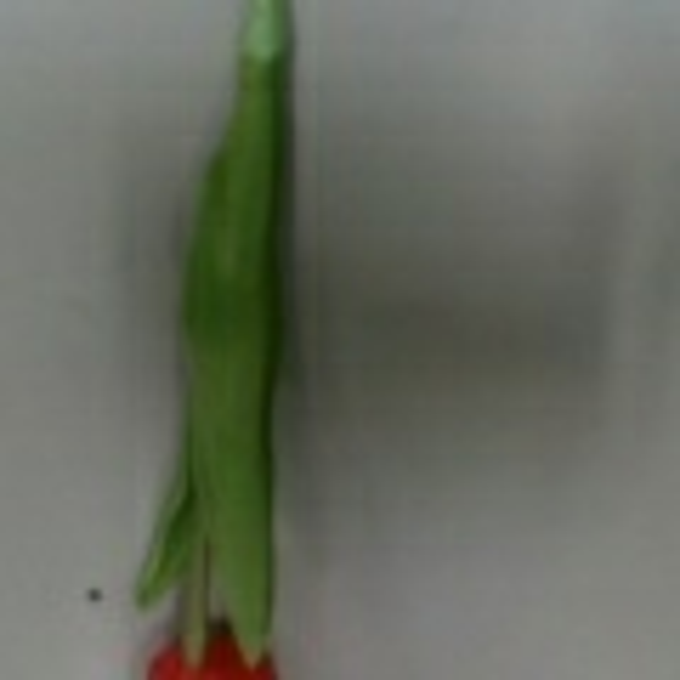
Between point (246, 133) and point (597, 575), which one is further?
point (597, 575)

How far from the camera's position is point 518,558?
0.199m

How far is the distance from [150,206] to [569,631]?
13.5 cm

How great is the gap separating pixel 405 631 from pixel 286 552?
0.114ft

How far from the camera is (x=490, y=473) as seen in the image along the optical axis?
192mm

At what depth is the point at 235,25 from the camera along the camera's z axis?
0.160 metres

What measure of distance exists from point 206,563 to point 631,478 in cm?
9.6

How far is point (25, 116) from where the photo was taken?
0.540ft

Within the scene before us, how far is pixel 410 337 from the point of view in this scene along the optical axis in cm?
18.1

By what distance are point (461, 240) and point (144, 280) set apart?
0.214 ft

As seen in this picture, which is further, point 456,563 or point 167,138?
point 456,563

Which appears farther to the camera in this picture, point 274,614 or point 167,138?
point 274,614

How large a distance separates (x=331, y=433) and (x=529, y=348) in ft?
0.153

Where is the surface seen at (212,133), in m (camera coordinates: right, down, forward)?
(-0.030, -0.045, 0.166)

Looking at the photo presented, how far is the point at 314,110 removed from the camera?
0.166m

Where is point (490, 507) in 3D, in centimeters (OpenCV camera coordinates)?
(2.8, 3.2, 19.5)

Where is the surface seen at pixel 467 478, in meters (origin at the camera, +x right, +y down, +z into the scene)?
(0.022, 0.025, 0.192)

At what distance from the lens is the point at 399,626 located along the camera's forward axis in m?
0.203

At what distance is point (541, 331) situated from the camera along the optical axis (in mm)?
182

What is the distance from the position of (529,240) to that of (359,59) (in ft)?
0.161

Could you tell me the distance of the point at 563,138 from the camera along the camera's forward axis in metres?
0.170
